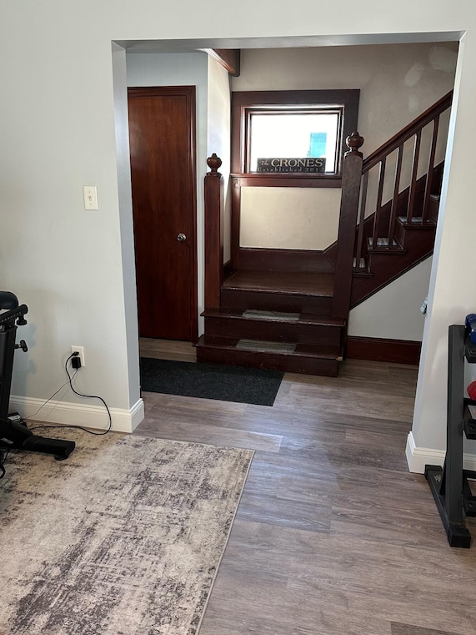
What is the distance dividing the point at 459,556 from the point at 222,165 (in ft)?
11.1

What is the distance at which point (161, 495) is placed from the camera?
2200mm

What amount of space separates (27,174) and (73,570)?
190cm

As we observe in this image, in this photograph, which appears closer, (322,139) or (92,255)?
(92,255)

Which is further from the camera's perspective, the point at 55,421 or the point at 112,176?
the point at 55,421

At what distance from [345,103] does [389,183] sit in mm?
791

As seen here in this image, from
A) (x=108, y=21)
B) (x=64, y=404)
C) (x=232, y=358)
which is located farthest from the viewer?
(x=232, y=358)

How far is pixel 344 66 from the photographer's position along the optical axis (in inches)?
161

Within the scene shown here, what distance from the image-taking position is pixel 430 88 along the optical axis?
4.00 m

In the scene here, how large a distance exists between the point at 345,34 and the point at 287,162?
7.91 ft

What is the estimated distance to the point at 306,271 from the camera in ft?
15.0

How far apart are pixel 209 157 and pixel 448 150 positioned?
2.12m

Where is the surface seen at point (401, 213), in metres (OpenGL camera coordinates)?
(1.53, 0.97, -4.44)

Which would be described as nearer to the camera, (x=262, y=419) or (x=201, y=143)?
(x=262, y=419)

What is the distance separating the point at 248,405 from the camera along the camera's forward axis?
3.10m

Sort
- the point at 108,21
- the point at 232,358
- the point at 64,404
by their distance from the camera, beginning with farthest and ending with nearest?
1. the point at 232,358
2. the point at 64,404
3. the point at 108,21

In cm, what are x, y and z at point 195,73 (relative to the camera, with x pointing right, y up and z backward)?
(-33, 188, -368)

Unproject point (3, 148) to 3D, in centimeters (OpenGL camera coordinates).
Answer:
(-122, 87, -249)

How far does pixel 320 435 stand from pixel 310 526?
78 cm

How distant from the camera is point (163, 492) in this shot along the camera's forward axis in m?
2.22

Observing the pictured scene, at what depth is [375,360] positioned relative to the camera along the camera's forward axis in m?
3.88

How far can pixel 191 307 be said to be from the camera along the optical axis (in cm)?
417

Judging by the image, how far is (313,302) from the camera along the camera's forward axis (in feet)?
12.7
